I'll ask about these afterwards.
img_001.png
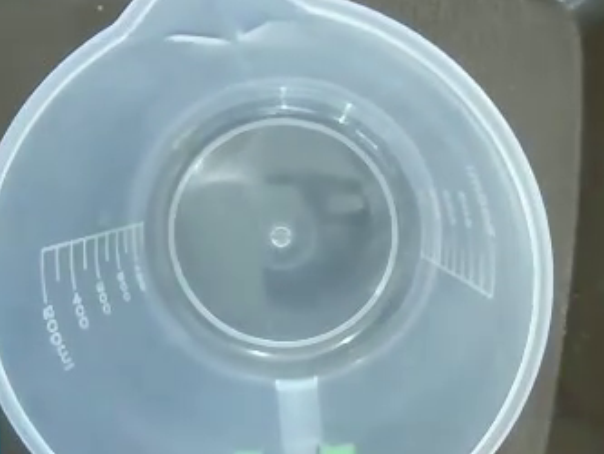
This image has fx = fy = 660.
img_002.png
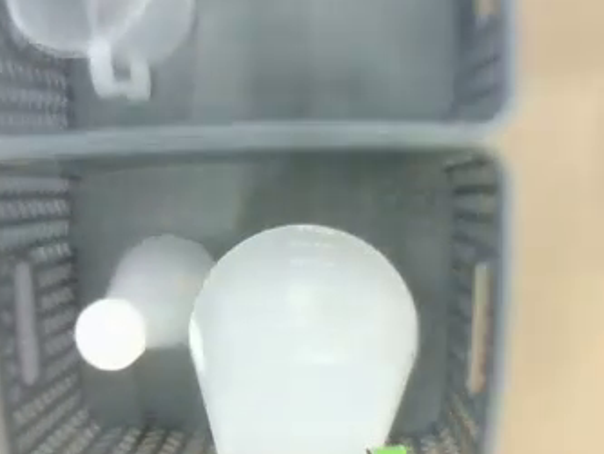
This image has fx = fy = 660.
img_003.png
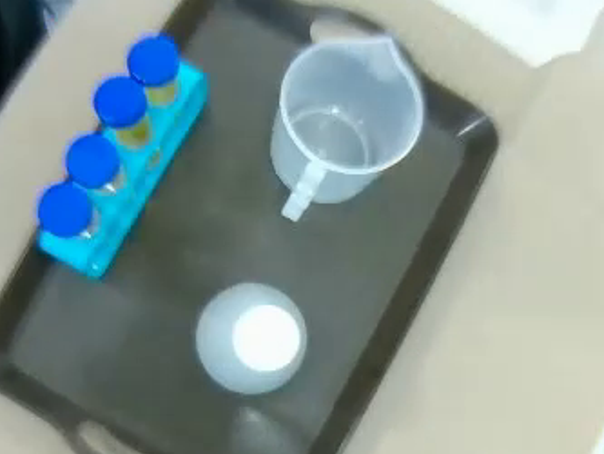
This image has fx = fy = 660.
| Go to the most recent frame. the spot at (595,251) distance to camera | 56.9cm |
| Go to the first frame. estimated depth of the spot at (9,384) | 9.9cm |
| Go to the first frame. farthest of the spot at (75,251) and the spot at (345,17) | The spot at (75,251) |
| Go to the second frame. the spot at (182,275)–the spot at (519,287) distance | 24.5cm |
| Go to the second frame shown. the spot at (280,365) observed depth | 16.7cm |
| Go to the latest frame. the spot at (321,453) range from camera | 48.9cm |
